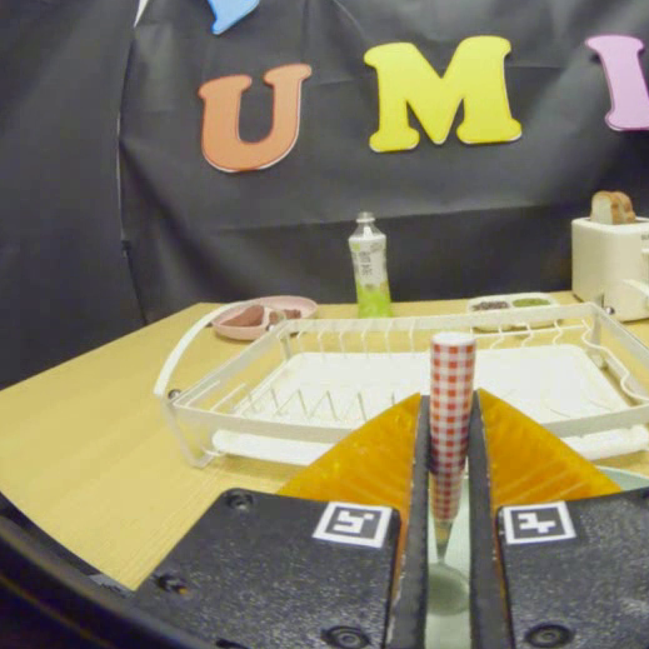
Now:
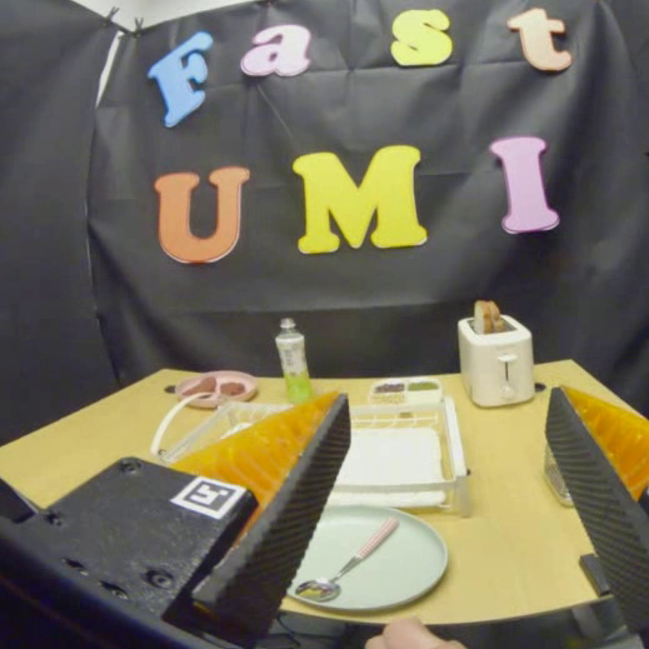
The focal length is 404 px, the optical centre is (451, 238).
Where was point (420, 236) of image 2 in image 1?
[514, 131]
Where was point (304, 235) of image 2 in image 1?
[377, 131]
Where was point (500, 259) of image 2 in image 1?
[604, 159]
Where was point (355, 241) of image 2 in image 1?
[438, 137]
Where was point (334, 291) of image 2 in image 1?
[411, 195]
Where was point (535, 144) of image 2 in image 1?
[633, 43]
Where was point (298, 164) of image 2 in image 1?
[370, 55]
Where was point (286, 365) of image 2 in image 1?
[362, 274]
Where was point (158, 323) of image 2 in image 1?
[196, 245]
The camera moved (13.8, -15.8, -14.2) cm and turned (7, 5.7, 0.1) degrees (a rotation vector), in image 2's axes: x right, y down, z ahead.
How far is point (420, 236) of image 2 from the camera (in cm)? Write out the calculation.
Match in image 1: (514, 131)
Lens distortion: too large to triangulate
Depth ≈ 105.8 cm
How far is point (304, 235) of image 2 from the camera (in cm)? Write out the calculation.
Match in image 1: (377, 131)
Lens distortion: too large to triangulate
Depth ≈ 102.3 cm
